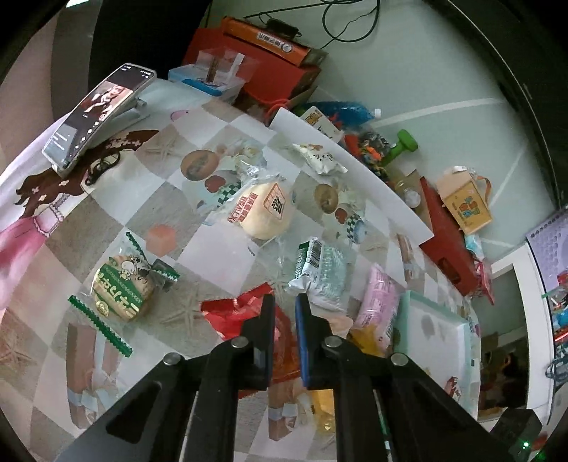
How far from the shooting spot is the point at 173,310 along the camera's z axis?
15.4cm

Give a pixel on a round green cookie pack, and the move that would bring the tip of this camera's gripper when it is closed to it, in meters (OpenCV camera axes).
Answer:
(123,288), offset (-0.114, -0.003, -0.007)

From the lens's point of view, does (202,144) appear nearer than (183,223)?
No

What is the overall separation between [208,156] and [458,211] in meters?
0.71

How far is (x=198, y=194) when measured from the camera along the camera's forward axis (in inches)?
8.30

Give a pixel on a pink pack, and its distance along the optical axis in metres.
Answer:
(378,306), 0.224 metres

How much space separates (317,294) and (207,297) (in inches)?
4.14

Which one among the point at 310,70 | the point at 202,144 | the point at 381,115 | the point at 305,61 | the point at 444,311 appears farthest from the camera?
the point at 381,115

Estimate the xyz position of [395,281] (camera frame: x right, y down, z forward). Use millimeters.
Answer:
(177, 58, 310)

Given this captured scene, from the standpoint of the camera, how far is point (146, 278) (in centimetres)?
13.5

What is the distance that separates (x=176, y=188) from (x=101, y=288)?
12.6 centimetres

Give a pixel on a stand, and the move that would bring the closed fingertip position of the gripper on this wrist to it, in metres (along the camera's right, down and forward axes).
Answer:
[123, 118], offset (-0.212, -0.201, 0.065)

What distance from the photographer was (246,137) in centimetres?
27.3

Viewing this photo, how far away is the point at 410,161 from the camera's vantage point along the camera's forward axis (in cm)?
57.6

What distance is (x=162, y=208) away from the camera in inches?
7.29

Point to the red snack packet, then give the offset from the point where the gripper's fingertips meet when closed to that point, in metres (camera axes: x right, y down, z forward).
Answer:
(227, 313), offset (-0.036, 0.011, 0.006)

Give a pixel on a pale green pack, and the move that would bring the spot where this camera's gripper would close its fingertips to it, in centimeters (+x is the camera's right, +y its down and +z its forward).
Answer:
[320, 274], offset (3.6, -0.6, 7.7)

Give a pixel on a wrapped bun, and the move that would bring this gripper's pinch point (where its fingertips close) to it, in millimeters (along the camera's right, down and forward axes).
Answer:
(263, 213), offset (-17, -62, 59)

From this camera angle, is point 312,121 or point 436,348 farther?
point 312,121

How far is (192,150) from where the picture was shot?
227 mm

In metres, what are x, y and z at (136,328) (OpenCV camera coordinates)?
(-0.113, 0.065, 0.132)

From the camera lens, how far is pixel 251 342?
0.260 feet

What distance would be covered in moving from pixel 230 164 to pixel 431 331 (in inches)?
16.64
